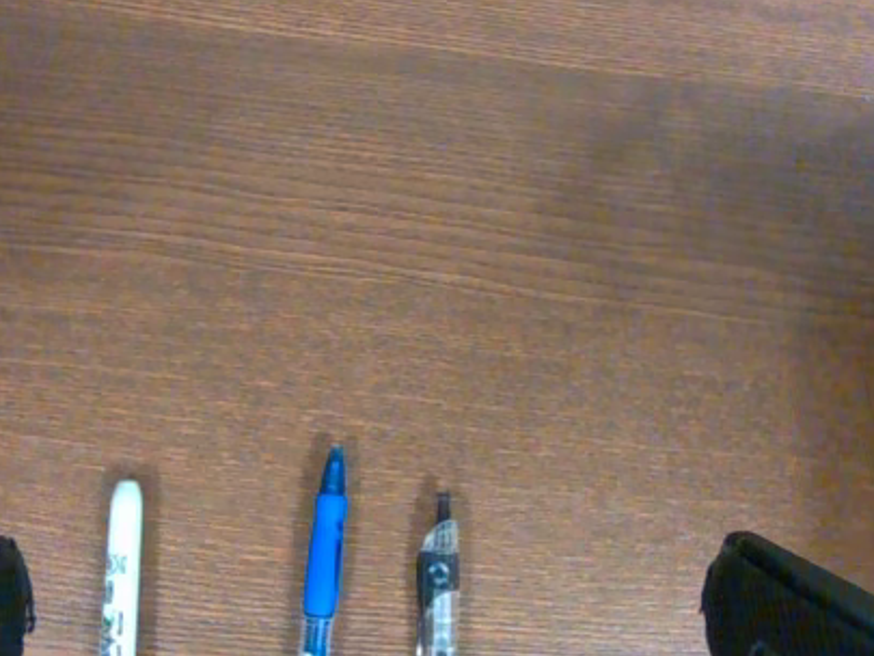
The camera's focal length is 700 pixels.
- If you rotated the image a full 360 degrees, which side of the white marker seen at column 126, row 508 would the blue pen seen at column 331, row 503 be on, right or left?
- Right
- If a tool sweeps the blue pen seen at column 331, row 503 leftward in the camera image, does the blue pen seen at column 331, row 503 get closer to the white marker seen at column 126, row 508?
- Yes
